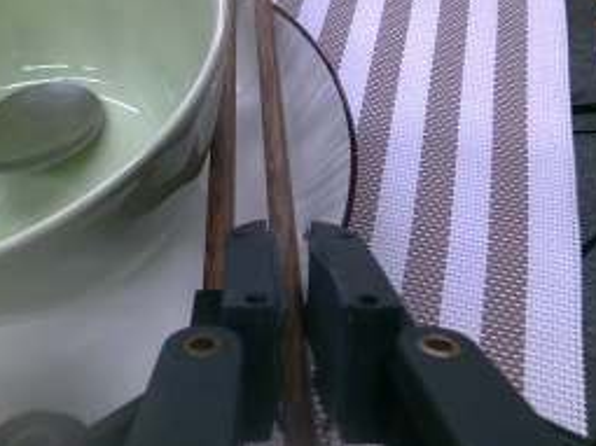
camera range to the spoon at column 31, row 122: 6 in
closest between pixel column 445, row 346 and pixel column 351, row 78: pixel column 445, row 346
d(pixel column 57, row 99, pixel column 482, row 47): 6 in
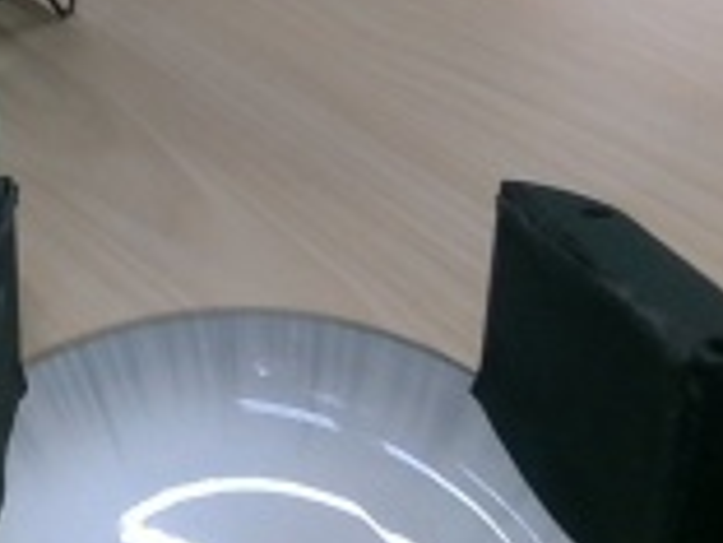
camera range to pixel column 326, row 48: 16 in
closest between pixel column 345, row 484 and pixel column 322, row 178: pixel column 345, row 484
d(pixel column 275, row 206, pixel column 326, row 48): 4 in
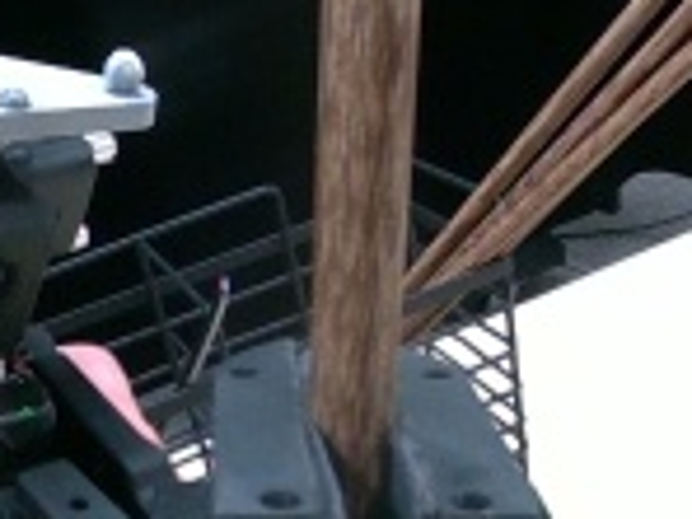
camera range to pixel column 357, row 91: 3 in
closest between the stick at column 371, row 91 and pixel column 81, row 105: the stick at column 371, row 91
d(the stick at column 371, row 91, pixel column 81, row 105): 3 in
